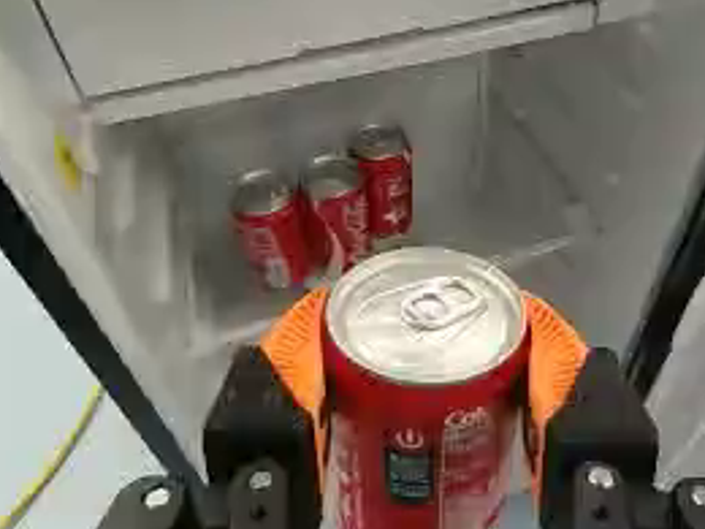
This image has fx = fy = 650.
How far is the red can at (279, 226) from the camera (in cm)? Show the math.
True size ~ 5.3 cm
Endpoints: (243, 238), (305, 218)
Apparent size = sqrt((305 - 243)**2 + (238 - 218)**2) = 65 px
Depth = focal length * true size / apparent size = 650 * 5.3 / 65 = 53.0 cm
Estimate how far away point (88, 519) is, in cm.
82.2
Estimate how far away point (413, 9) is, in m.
0.40
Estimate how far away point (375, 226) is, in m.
0.61
